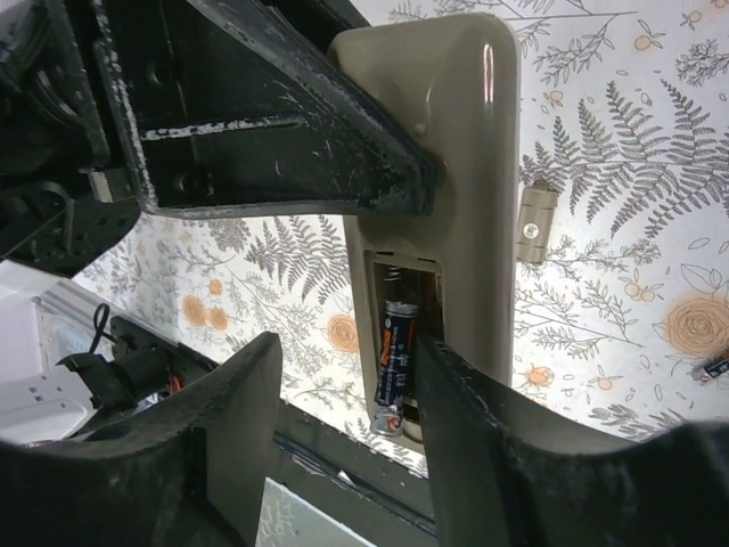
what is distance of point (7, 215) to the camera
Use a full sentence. Along the camera's viewing axis, point (7, 215) is 22.5 cm out.
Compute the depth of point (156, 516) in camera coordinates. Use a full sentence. Looking through the camera, point (156, 516) is about 5.6 cm away.
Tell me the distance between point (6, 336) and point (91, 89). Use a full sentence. The estimated distance from point (91, 89) to point (6, 336) is 81.7 cm.
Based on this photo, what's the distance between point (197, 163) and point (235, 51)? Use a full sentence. Measured in 3D, the distance from point (197, 163) to point (235, 51) is 3.6 cm.
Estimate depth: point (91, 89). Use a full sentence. The range from the camera to point (91, 89) is 13.8 cm.
